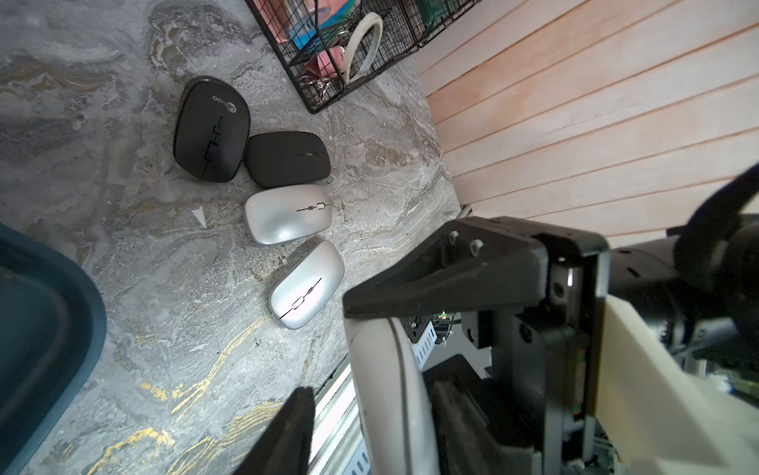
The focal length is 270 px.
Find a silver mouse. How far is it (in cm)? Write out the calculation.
Position in the image: (301, 294)
Edge pixels: (277, 318), (340, 255)
Apparent size = sqrt((340 - 277)^2 + (318 - 255)^2) = 89 px
Real size: about 10.3 cm
Depth = focal length * real size / apparent size = 270 * 10.3 / 89 = 31.2 cm
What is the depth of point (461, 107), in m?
0.61
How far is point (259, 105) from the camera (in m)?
0.31
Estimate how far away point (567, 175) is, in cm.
56.4
